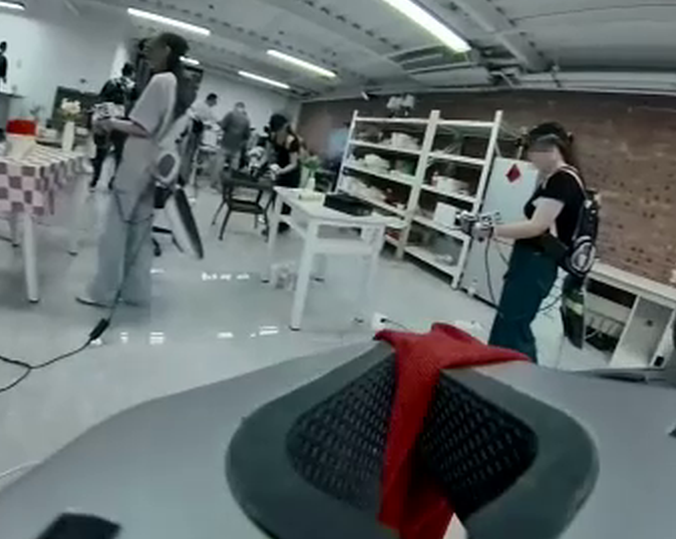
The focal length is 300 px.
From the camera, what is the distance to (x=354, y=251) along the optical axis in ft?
6.41

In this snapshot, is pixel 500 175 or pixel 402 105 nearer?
pixel 500 175

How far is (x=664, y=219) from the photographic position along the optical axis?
5.429 ft

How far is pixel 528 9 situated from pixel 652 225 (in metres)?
2.25

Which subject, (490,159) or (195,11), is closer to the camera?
(490,159)

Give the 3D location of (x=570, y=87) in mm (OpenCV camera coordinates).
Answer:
(2231, -1691, 2003)

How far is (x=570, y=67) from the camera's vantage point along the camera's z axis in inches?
86.58

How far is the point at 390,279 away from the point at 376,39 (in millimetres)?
3129

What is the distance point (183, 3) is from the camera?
3107 millimetres

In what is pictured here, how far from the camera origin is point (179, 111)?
1.38m

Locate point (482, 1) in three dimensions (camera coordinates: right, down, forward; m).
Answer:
(1.140, -2.204, 1.667)

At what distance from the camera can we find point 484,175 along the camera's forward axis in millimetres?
2644

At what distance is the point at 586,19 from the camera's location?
131.5cm

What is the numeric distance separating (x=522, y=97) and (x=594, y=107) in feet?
2.87

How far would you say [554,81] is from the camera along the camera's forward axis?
2097 mm

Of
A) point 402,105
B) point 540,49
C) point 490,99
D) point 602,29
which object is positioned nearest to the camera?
point 602,29

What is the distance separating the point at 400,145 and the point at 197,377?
352.6 cm

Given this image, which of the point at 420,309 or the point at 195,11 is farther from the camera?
the point at 195,11

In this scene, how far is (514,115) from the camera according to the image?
2.76 m

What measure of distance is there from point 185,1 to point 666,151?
236.18 inches

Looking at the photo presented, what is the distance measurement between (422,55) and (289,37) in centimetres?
223.5

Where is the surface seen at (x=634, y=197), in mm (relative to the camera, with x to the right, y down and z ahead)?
(2622, -506, 1854)

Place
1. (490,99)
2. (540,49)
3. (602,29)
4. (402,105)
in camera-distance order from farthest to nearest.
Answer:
(402,105) > (490,99) > (540,49) > (602,29)
